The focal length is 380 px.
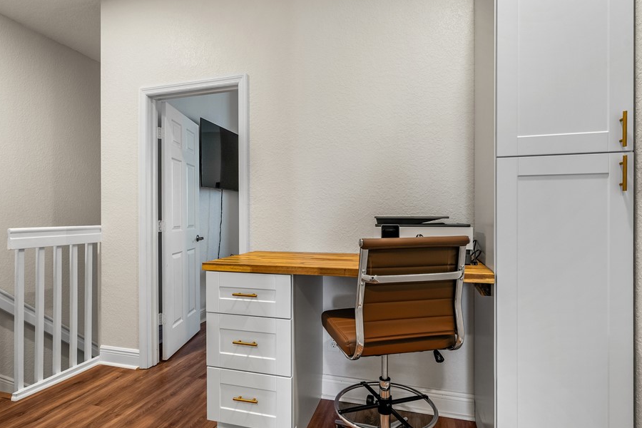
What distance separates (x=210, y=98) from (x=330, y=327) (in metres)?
3.06

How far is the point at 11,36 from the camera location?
310 cm

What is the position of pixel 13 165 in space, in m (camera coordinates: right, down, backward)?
(-2.65, -0.42, -3.11)

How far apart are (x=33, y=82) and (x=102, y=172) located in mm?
1404

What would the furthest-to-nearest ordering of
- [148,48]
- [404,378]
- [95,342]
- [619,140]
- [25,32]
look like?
[95,342]
[25,32]
[148,48]
[404,378]
[619,140]

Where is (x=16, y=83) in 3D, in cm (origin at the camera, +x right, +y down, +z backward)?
(-265, -113, -314)

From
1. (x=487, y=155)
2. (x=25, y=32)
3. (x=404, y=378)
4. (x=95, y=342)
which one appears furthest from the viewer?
(x=95, y=342)

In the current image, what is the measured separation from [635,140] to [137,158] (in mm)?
2859

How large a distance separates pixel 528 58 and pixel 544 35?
4.1 inches

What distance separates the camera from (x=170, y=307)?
9.61ft

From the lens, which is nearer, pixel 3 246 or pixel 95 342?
pixel 3 246

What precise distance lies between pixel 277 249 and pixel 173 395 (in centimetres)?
111

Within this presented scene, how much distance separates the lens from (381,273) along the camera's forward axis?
1.46 m

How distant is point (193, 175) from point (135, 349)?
156 centimetres

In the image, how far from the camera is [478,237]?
2026 mm

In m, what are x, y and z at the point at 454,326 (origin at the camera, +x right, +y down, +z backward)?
(0.55, 0.47, -1.59)

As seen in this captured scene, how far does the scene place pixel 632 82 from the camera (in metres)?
1.49

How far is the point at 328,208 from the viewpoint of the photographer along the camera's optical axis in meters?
2.34

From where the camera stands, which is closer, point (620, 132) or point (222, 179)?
point (620, 132)

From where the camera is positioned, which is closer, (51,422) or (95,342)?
(51,422)

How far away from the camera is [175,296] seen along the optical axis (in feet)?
9.83

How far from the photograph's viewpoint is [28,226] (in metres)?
3.25

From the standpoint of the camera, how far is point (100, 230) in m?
2.82
